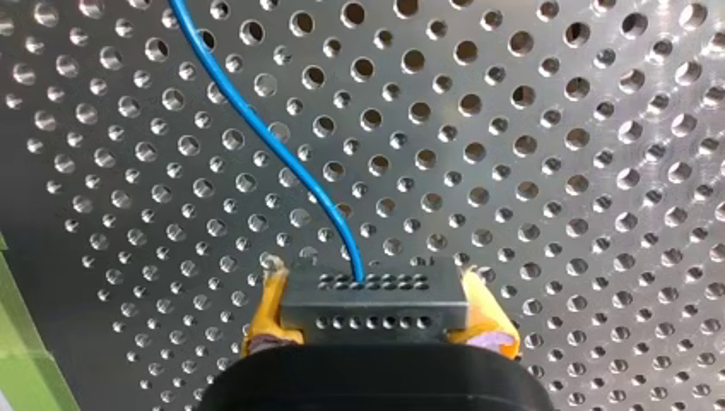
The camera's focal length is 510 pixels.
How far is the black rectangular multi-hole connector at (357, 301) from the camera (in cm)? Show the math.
Actual span ≈ 4.2 cm
Endpoints: (282, 302), (465, 300)
Span in pixels = √((465 - 282)² + (302 - 300)²) = 183 px
Distance from the camera = focal length · actual span / span in pixels = 510 · 4.2 / 183 = 11.7 cm
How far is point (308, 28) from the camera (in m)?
0.204
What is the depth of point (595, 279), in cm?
24.1
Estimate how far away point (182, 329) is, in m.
0.271
